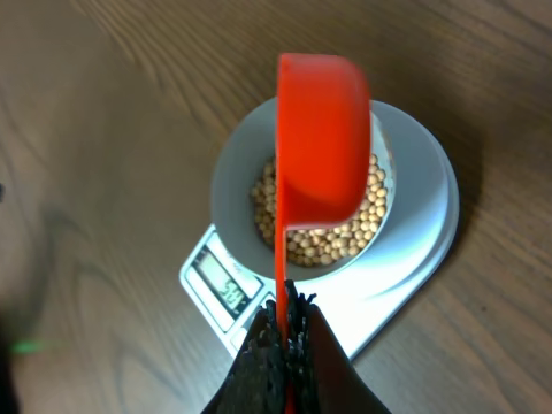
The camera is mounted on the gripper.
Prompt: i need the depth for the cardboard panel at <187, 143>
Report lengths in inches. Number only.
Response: not found

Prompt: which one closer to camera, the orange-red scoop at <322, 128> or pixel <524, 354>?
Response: orange-red scoop at <322, 128>

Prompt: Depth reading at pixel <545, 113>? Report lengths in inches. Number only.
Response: 9.5

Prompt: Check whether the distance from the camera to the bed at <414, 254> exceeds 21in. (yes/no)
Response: not in this picture

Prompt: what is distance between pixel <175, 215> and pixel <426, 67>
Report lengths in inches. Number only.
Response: 10.2

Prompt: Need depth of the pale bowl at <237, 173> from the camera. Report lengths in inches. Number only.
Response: 10.3

